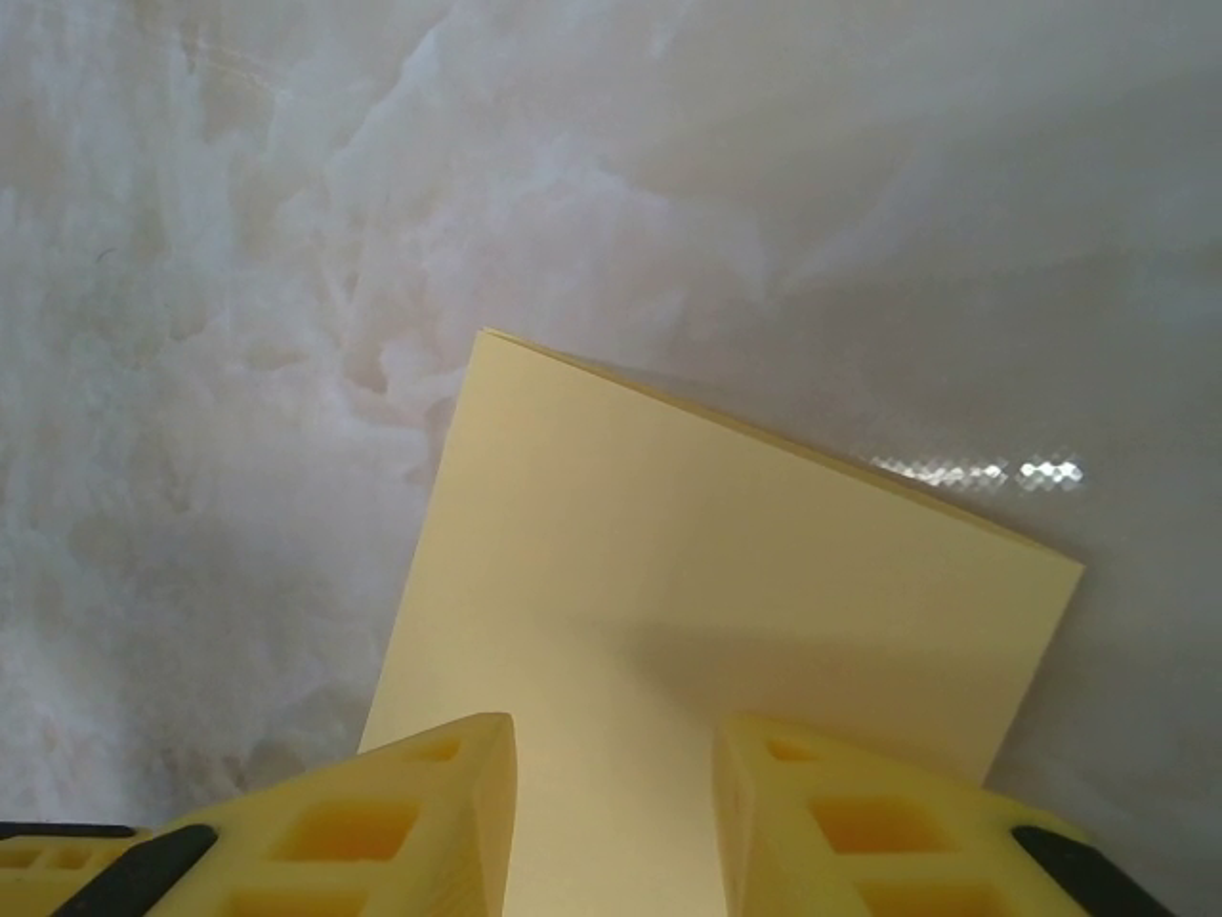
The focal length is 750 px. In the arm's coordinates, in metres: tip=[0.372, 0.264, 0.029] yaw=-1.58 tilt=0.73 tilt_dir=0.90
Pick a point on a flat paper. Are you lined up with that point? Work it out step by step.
Flat paper: pixel (726, 575)
Spot straight below the gripper: (678, 714)
Error right in the image ≈ 0.008 m
Error up in the image ≈ 0.020 m
Image right, in the arm's axes = (cos(yaw), sin(yaw)) = (cos(-1.58), sin(-1.58)) = (-0.009, -1.000)
Image up, in the arm's axes = (-sin(yaw), cos(yaw)) = (1.000, -0.009)
Move = error right × image right + error up × image up = 0.008 × (-0.009, -1.000) + 0.020 × (1.000, -0.009) = (0.020, -0.008) m
Target = tip + move = (0.372, 0.264) + (0.020, -0.008) = (0.392, 0.256) m
Distance to move = √(0.020² + (-0.008)²) = 0.022 m
Lined up (within 0.02 m)? 0.022 ≥ 0.02, so no
